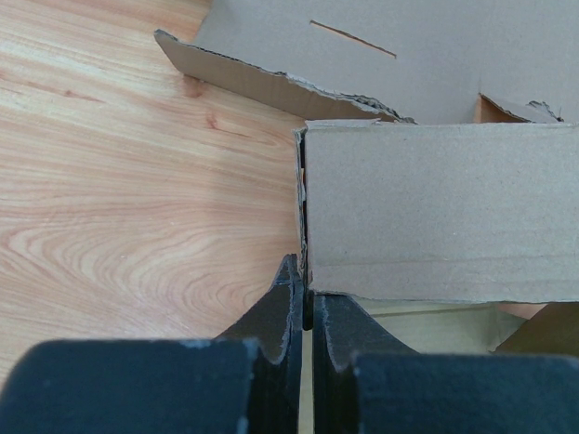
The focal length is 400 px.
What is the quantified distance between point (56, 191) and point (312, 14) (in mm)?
181

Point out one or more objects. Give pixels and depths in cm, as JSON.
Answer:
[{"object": "flat sheet", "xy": [468, 38], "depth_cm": 26.8}, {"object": "small box", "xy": [468, 215], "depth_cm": 11.5}]

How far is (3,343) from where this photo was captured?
0.612 feet

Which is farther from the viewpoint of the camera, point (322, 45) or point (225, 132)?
point (322, 45)

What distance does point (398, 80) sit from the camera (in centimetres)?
25.1

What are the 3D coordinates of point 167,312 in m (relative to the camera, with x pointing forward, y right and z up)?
(0.200, -0.059, -0.047)

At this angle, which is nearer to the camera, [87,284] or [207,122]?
[87,284]

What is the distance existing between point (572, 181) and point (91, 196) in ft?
0.68

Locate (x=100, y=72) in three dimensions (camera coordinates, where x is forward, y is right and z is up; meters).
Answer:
(0.225, -0.104, 0.079)

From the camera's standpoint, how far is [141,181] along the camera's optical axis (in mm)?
214

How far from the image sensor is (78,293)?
0.644ft

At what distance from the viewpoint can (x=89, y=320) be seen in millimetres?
194

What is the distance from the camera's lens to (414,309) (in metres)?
0.22

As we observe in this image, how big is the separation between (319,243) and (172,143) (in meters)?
0.14

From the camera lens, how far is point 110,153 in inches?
8.48

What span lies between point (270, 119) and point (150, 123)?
66 mm

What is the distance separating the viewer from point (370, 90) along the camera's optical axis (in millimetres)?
246

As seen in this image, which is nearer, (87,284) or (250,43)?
(87,284)
